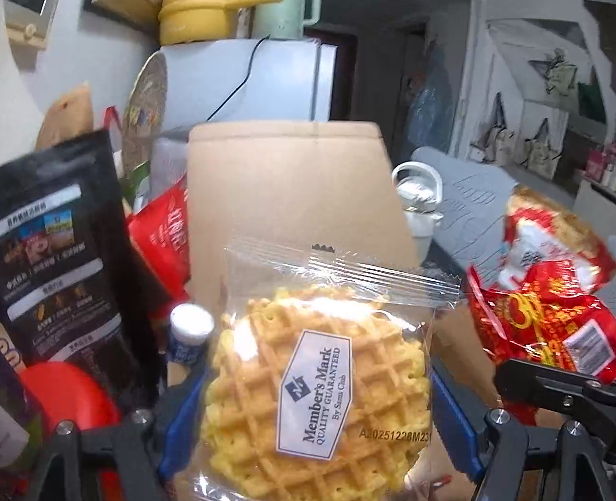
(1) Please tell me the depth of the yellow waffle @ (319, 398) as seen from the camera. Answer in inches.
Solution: Maybe 3.1 in.
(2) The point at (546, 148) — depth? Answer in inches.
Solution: Around 67.2 in.
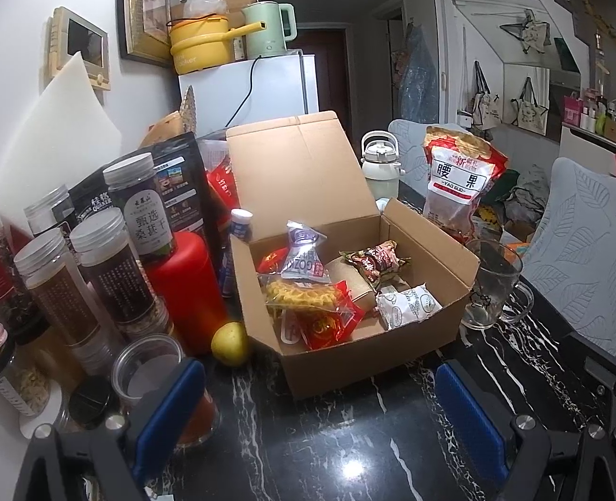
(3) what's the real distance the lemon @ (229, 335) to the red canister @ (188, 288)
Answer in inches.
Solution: That's roughly 3.1 in.
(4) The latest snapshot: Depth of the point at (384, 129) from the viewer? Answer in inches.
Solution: About 123.9 in from the camera.
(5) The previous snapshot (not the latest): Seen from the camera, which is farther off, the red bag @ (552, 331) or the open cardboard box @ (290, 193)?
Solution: The open cardboard box, I'd say.
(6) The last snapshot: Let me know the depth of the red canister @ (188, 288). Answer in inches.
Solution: Around 12.8 in.
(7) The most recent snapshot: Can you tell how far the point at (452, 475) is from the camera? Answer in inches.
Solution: Close to 7.9 in.
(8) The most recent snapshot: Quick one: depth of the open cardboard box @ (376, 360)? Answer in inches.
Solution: I'd estimate 12.0 in.
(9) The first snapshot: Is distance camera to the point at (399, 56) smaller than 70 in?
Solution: no
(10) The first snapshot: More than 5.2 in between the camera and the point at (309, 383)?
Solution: no
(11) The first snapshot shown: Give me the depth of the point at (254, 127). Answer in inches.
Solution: Close to 12.0 in.
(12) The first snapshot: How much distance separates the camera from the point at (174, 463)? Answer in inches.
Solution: Somewhere near 2.3 in.
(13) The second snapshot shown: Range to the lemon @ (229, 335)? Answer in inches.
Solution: 13.5 in, roughly.
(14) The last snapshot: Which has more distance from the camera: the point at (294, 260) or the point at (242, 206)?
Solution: The point at (242, 206) is further away.
